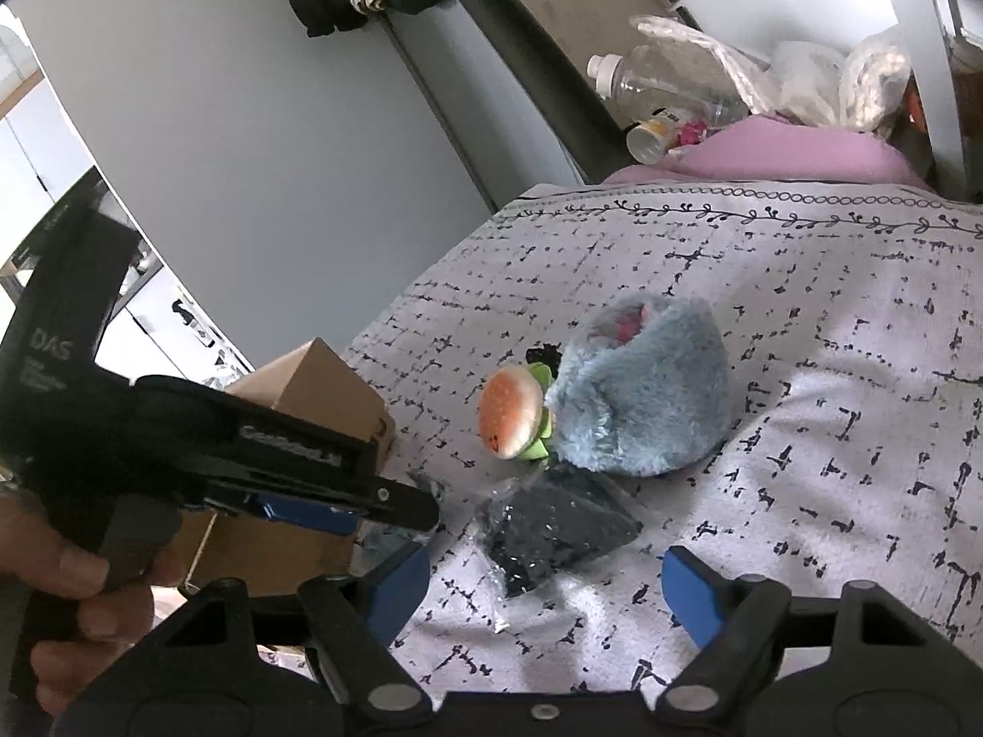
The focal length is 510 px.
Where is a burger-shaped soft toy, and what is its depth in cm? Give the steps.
Location: (513, 416)
Edges: (515, 365), (515, 457)
Apparent size = 457 - 365 = 92 px
Real size ~ 4.8 cm
Depth = focal length * real size / apparent size = 510 * 4.8 / 92 = 26.6 cm
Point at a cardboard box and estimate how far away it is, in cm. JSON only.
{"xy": [310, 383], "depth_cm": 31.3}
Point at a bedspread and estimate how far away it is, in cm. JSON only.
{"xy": [897, 331], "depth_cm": 22.0}
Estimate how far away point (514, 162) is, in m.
1.354
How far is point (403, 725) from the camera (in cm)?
5.1
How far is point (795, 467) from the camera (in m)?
0.201
